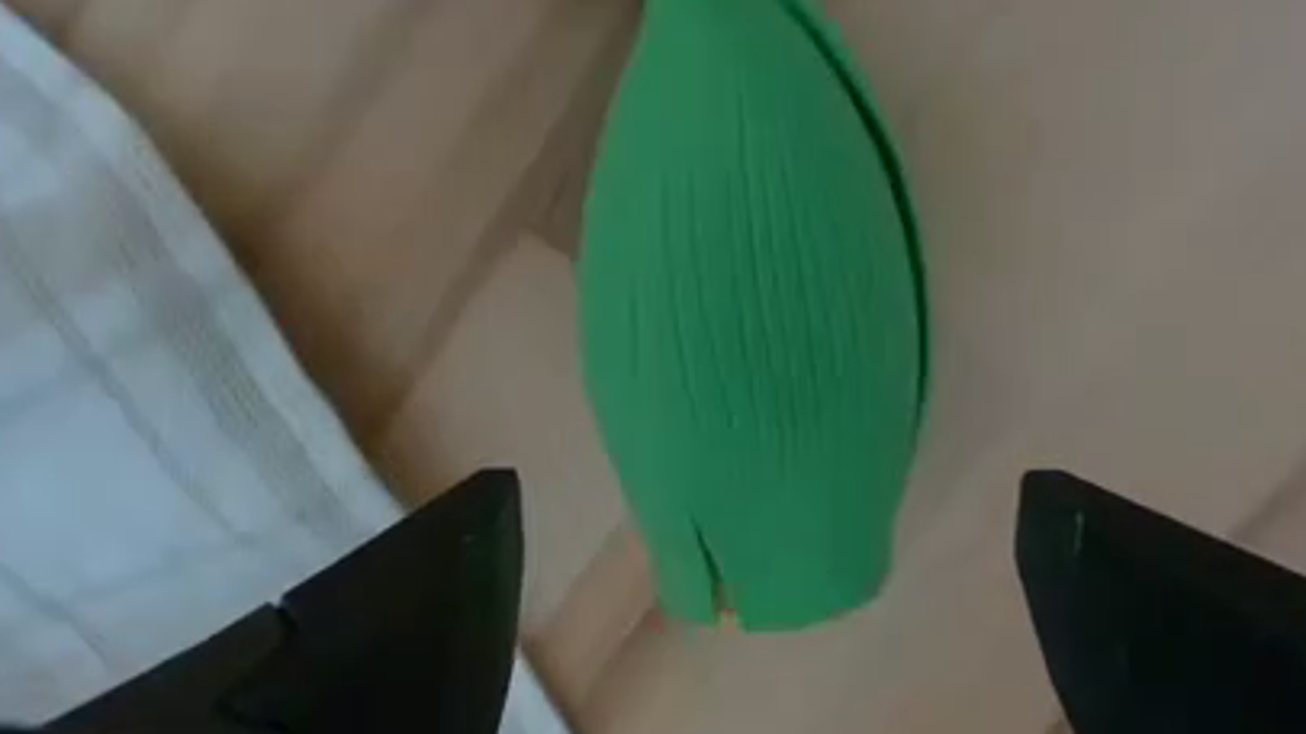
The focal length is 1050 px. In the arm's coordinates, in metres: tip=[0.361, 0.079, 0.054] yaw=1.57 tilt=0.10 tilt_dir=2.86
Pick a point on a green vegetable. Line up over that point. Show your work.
Green vegetable: at (754, 320)
Where the gripper would land: (753, 447)
Offset right in the image ≈ 0.000 m
Offset up in the image ≈ 0.017 m
Image right, in the arm's axes = (cos(yaw), sin(yaw)) = (cos(1.57), sin(1.57)) = (0.001, 1.000)
Image up, in the arm's axes = (-sin(yaw), cos(yaw)) = (-1.000, 0.001)
Move = offset right × image right + offset up × image up = 0.000 × (0.001, 1.000) + 0.017 × (-1.000, 0.001) = (-0.017, 0.000) m
Goal = tip + move = (0.361, 0.079) + (-0.017, 0.000) = (0.344, 0.079) m
Distance to move = √((-0.017)² + 0.000²) = 0.017 m
Lined up already (within 0.02 m)? 0.017 < 0.02, so yes
